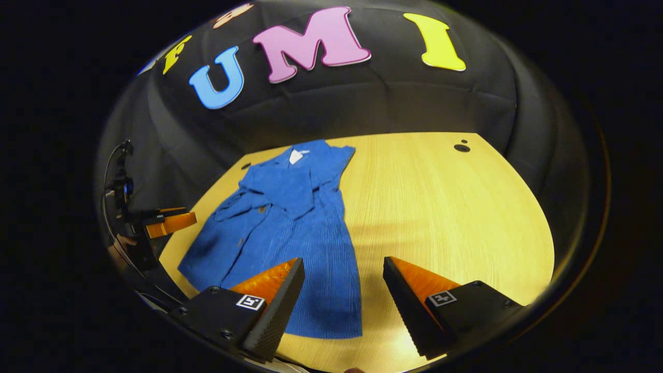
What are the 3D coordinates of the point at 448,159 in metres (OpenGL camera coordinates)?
(0.323, 0.101, -0.373)

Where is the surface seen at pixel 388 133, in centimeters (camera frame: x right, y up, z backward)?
(21.0, 24.8, -56.9)

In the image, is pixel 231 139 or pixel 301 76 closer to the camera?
pixel 301 76

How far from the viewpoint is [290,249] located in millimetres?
280

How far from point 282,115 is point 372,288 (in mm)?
683

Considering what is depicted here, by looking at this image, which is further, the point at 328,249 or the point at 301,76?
the point at 301,76

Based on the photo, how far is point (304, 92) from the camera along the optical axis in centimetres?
47.7

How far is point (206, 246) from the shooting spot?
1.060ft

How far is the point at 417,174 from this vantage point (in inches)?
14.21

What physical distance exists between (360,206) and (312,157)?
0.980ft

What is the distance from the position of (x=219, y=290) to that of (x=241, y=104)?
75.3 centimetres

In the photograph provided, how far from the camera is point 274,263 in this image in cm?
26.1

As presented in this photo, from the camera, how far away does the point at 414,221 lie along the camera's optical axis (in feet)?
0.88

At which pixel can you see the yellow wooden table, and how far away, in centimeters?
[446,207], 26.6 centimeters

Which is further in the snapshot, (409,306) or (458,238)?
(458,238)

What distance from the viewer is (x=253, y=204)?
406 millimetres

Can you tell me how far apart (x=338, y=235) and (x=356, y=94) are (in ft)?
1.60

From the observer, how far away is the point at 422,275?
96 mm
